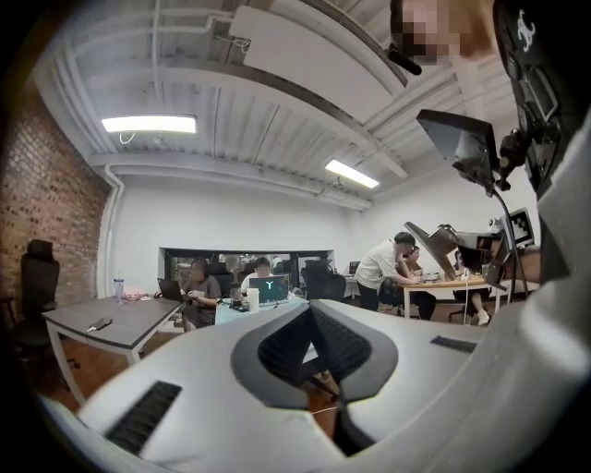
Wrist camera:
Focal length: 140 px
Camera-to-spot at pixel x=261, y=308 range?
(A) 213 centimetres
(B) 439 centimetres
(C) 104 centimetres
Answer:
C
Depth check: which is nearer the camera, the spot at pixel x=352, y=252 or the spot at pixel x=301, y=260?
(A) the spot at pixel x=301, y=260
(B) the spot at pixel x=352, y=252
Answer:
A
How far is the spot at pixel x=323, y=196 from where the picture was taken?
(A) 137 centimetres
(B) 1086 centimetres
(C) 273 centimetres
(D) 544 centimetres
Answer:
C
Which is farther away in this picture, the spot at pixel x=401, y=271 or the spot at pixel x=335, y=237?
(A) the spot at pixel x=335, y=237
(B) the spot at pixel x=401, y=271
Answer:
A
